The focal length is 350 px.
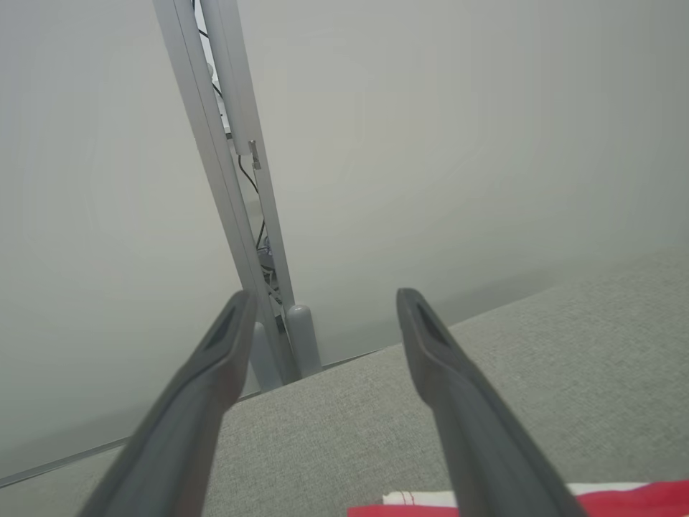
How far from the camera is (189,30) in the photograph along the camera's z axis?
0.343 meters

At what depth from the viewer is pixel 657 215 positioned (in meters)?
0.752

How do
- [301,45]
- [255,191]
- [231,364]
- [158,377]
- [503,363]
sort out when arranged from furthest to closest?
1. [158,377]
2. [255,191]
3. [301,45]
4. [503,363]
5. [231,364]

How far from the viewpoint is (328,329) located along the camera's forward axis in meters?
0.612

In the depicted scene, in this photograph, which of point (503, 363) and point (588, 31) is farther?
point (588, 31)

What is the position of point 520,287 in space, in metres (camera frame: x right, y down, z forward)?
(0.361, 0.060, 0.724)

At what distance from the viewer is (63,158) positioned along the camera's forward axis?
0.344 meters

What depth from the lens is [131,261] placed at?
418 millimetres

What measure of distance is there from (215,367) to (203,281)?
0.426m

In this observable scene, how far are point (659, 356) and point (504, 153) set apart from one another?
36.7cm

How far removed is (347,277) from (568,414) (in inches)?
14.61

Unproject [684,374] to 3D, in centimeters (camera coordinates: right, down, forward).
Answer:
(25.1, 8.5, 25.2)

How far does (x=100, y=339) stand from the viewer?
45.1 cm

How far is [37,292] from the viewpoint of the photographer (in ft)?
1.289

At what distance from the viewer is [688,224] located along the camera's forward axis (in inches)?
32.13

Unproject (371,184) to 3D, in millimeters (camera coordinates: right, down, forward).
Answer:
(38, -104, 500)

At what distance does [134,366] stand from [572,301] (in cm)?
56.0

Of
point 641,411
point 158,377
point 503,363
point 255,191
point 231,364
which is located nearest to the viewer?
point 231,364

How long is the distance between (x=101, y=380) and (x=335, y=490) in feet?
1.439

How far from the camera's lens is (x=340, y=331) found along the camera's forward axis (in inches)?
24.57

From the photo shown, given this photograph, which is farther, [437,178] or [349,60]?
[437,178]

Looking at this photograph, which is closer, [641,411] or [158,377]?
[641,411]

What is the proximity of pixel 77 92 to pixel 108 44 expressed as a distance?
0.055 m
